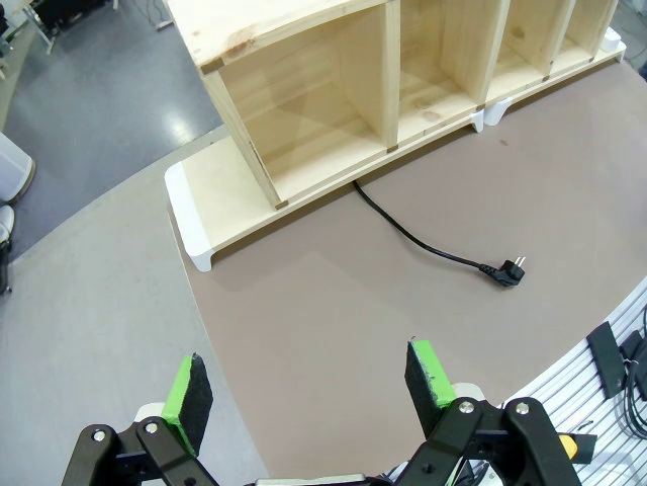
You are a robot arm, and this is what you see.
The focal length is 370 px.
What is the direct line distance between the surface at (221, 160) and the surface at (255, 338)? Around 0.30 metres.
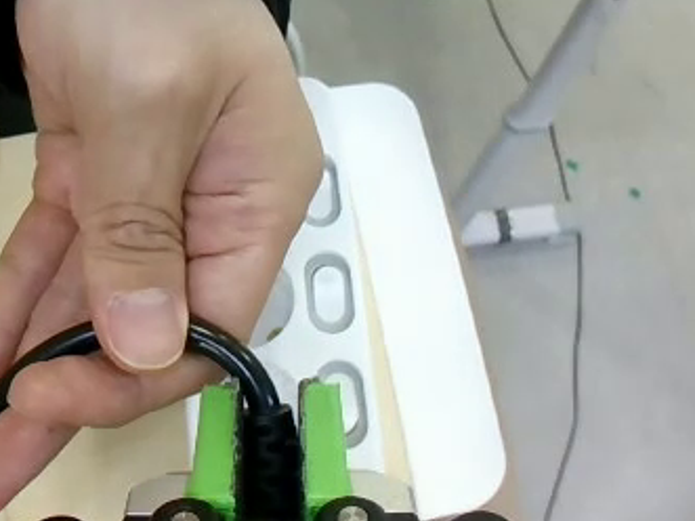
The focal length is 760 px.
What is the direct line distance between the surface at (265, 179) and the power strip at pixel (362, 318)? Around 0.12 metres.
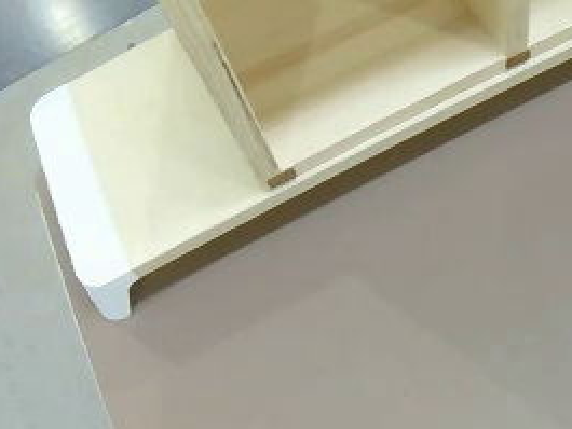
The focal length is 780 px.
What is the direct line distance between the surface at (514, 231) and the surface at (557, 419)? Around 0.14 metres.
